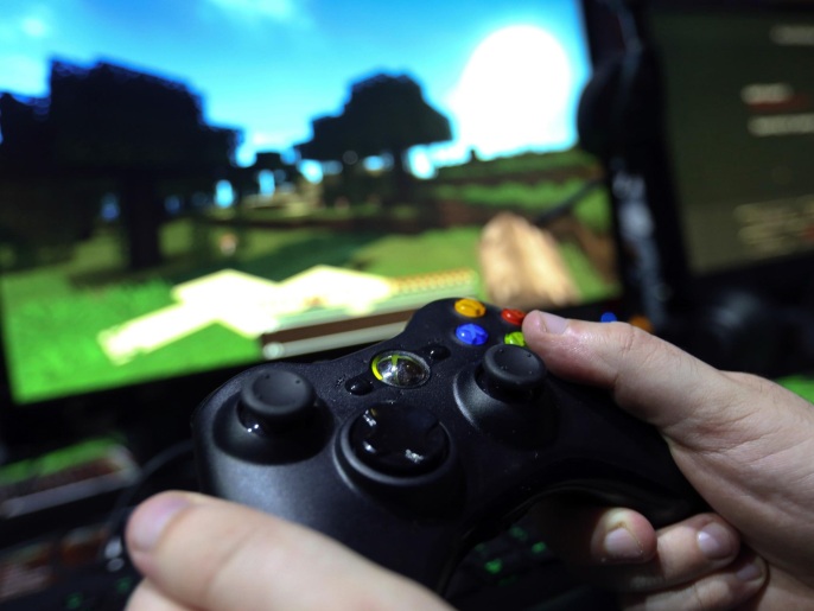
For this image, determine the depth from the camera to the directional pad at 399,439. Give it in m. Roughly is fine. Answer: Around 0.21 metres
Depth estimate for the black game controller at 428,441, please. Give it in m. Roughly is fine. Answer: Around 0.22 metres
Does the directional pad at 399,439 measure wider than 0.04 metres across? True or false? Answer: False
